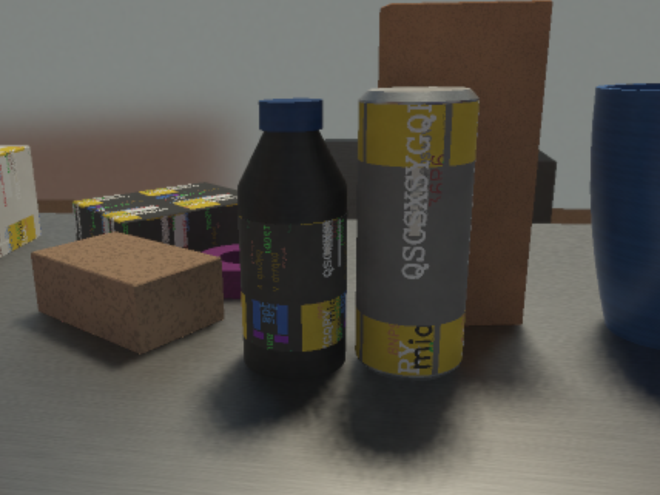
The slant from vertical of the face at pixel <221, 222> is 0°.
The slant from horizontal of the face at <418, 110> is 88°.
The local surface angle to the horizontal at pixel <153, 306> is 90°.
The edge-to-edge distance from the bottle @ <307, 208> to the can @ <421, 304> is 0.5 centimeters.
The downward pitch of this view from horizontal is 16°.
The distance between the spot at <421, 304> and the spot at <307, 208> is 6.7 centimeters.
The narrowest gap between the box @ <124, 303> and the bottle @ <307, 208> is 3.8 centimeters.
